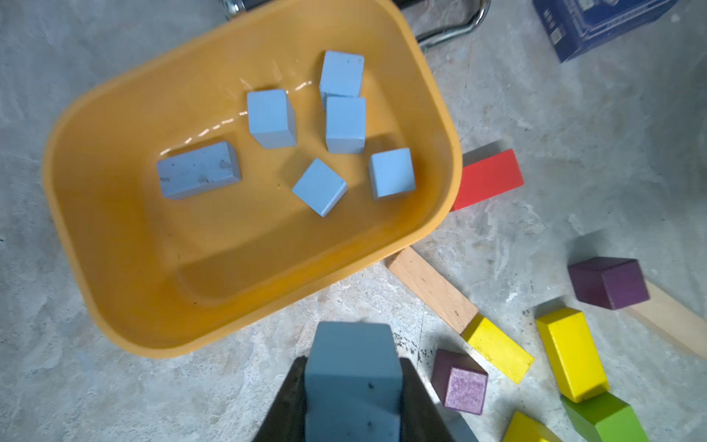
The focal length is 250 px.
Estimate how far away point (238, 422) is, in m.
0.211
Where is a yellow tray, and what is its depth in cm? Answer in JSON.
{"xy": [185, 269], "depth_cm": 21.2}
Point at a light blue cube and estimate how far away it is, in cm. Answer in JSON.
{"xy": [271, 111], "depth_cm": 18.7}
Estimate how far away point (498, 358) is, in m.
0.199
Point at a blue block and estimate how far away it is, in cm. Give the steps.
Position in the image: (204, 169)
Edges: (160, 182), (237, 159)
Span in the image = sqrt((237 - 160)**2 + (182 - 159)**2) = 80 px
Physical span ~ 6.3 cm
Depth = focal length * physical span / span in the image = 250 * 6.3 / 80 = 19.7 cm
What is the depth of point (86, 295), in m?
0.150
